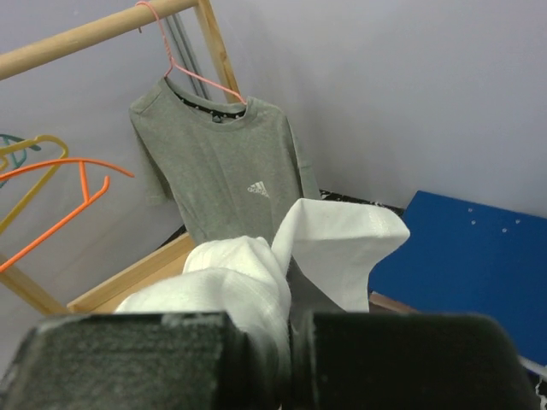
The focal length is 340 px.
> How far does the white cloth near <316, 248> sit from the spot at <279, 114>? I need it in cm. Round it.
around 39 centimetres
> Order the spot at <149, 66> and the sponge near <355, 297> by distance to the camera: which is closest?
not in this picture
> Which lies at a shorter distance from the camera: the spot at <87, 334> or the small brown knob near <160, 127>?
no small brown knob visible
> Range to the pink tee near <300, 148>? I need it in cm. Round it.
not in this picture
